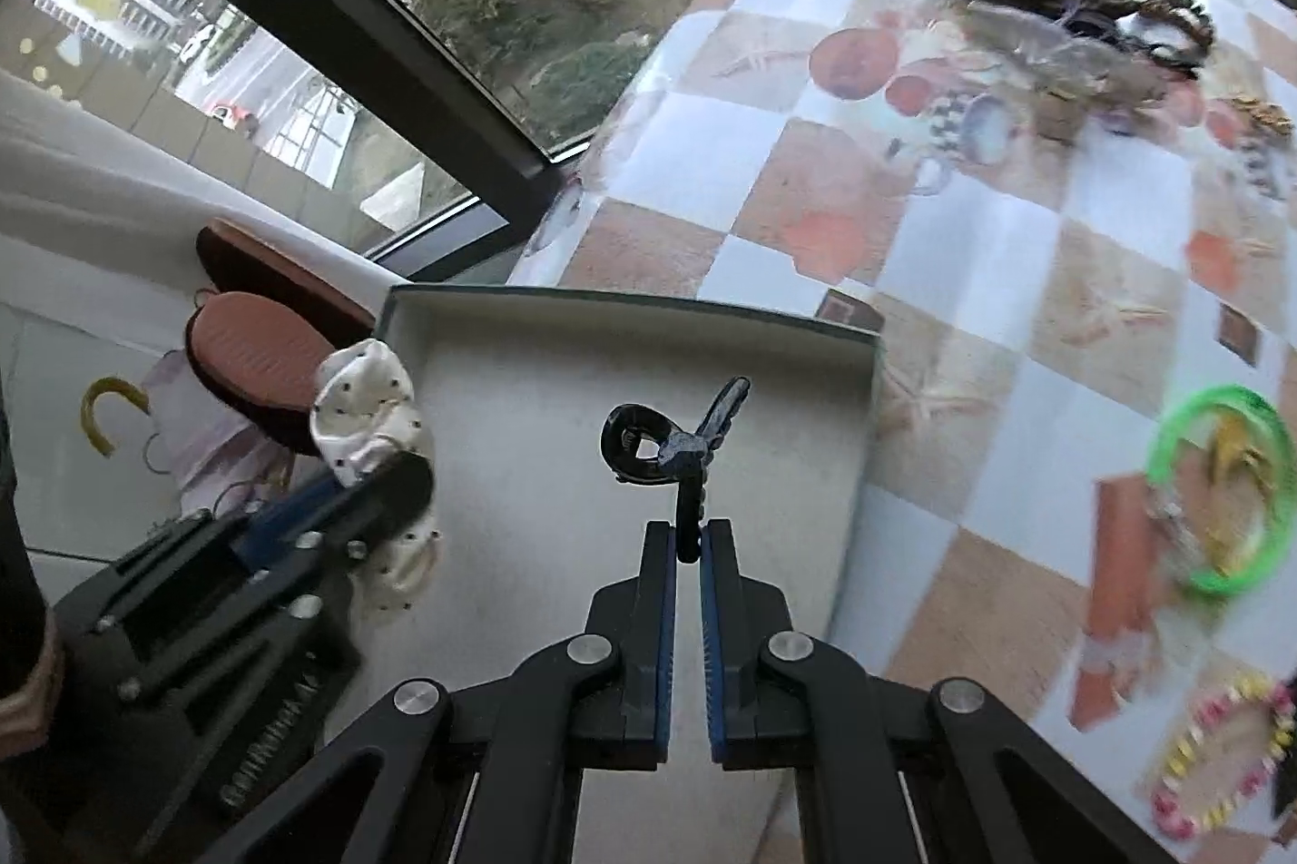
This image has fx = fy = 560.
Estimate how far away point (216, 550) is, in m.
0.12
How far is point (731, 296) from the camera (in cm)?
21.7
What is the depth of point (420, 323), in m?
0.24
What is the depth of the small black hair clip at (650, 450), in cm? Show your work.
Physical size ≈ 2.5 cm
Endpoints: (600, 435), (707, 467)
Size in the image = √((707 − 600)² + (467 − 435)²) = 112 px
Depth = focal length × physical size ÷ size in the image = 560 × 2.5 ÷ 112 = 12.5 cm
